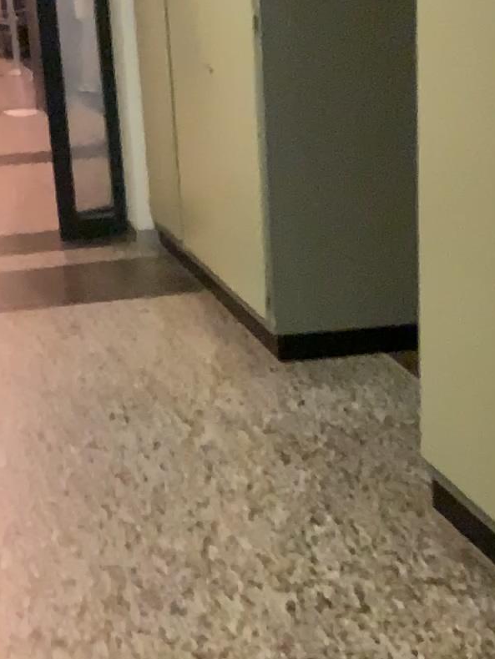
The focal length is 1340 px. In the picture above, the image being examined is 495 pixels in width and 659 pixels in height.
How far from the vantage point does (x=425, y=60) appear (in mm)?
2973

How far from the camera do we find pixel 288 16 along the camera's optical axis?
4342 mm

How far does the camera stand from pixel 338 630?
2858 mm

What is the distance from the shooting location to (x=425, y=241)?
314cm

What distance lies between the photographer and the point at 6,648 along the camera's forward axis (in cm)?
287

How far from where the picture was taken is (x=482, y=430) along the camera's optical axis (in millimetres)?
3004

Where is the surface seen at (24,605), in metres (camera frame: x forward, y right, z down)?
(3.06, -0.50, 0.62)

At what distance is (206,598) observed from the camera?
9.95ft

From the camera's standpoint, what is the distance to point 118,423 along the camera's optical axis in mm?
4128

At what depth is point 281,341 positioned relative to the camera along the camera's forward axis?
15.2 ft
